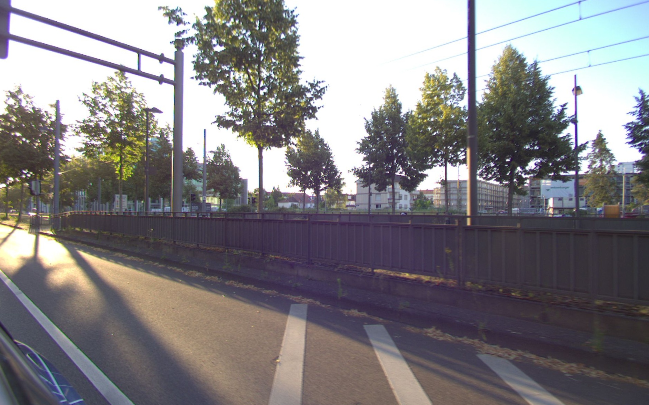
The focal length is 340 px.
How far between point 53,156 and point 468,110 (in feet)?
112

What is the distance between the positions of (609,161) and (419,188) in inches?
2825

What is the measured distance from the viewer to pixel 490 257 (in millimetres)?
4350

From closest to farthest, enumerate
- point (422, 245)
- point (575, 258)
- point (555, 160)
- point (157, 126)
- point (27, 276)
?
point (575, 258) < point (422, 245) < point (27, 276) < point (157, 126) < point (555, 160)

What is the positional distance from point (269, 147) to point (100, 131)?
31.6ft

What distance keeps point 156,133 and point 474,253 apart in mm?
15399

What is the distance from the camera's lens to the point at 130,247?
12.0 metres

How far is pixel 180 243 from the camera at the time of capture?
32.5 ft

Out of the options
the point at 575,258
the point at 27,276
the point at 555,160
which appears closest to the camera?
the point at 575,258

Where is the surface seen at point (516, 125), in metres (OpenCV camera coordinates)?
(12.38, -4.80, 22.29)

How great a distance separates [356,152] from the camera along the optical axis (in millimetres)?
29897

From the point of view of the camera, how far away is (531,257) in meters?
4.11

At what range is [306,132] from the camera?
7998 millimetres

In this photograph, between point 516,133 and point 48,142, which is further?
point 48,142

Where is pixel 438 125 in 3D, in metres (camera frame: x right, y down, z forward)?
(5.10, -3.32, 15.35)

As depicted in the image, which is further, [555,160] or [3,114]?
[3,114]

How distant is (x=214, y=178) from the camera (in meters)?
50.9

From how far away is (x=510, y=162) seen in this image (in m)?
25.0

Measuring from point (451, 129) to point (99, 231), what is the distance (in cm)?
1617

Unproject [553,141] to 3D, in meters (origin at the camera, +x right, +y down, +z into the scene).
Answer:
(15.10, -3.90, 22.82)

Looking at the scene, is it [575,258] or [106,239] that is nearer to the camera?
[575,258]

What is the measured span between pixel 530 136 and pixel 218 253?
24.1 metres

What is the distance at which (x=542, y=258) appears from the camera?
4005 mm
